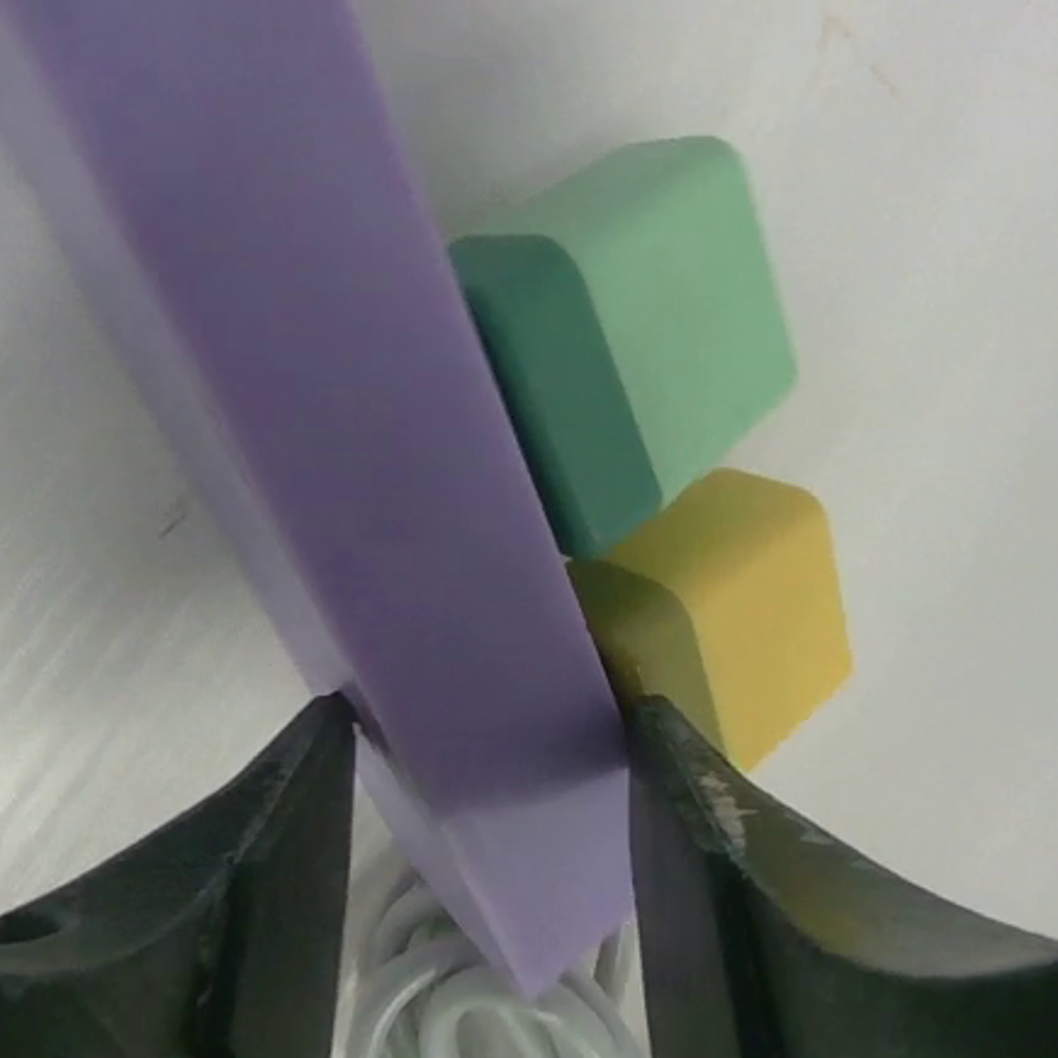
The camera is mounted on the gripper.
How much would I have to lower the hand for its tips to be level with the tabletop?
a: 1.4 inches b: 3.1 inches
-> a
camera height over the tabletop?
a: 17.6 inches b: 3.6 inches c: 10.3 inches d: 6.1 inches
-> d
